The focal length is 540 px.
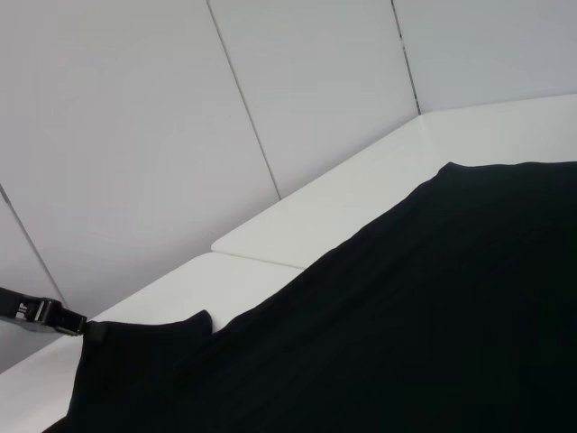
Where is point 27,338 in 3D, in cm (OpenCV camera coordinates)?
(-36.2, 16.4, 75.0)

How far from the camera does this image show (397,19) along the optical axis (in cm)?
107.6

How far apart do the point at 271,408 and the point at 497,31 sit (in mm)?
796

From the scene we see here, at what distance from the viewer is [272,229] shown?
0.827m

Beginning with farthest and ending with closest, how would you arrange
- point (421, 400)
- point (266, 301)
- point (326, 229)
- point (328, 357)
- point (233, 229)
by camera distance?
point (233, 229), point (326, 229), point (266, 301), point (328, 357), point (421, 400)

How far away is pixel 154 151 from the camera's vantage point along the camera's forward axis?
32.97 inches

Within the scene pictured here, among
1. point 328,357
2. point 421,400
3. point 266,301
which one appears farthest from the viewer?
point 266,301

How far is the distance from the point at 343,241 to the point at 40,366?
39.7 centimetres

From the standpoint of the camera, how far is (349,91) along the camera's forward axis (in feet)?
3.439

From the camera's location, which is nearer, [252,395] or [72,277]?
[252,395]

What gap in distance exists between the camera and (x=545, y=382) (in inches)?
14.18

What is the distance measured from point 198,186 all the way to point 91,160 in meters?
0.170

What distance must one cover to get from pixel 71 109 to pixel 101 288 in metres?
0.259

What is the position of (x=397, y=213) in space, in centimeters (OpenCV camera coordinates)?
(13.5, -0.7, 71.0)

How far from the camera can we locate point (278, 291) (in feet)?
2.017

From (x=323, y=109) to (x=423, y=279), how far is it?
0.556 m

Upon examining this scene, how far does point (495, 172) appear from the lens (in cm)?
72.6

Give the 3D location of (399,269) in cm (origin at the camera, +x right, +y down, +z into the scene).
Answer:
(11.1, 5.3, 56.9)

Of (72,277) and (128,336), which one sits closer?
(128,336)

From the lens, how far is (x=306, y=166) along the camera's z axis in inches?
39.83

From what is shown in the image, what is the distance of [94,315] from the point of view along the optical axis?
799 millimetres

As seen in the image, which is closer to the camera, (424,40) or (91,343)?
(91,343)

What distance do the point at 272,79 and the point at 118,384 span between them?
23.20 inches
